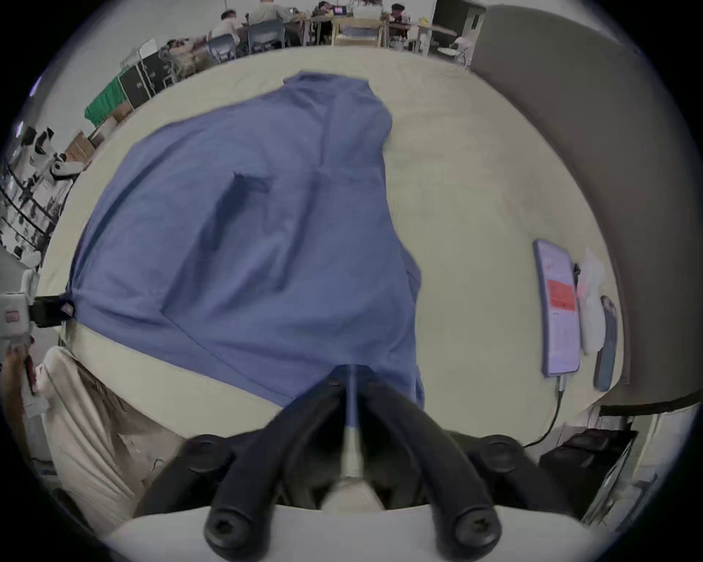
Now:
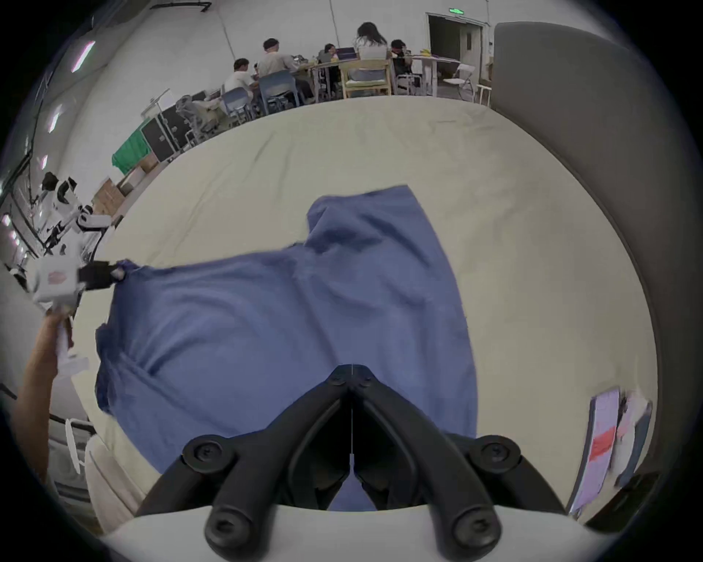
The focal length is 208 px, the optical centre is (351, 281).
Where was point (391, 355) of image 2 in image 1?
[329, 152]
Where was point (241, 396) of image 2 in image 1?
[197, 191]
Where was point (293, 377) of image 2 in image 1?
[246, 168]
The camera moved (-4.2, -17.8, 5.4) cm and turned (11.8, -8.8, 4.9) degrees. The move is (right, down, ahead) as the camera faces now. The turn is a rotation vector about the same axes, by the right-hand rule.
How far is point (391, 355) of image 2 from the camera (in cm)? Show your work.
In image 1: (329, 152)
Lens distortion: too large to triangulate
Estimated depth: about 19.4 cm
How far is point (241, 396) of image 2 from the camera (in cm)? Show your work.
In image 1: (197, 191)
Lens distortion: too large to triangulate
Estimated depth: about 18.9 cm
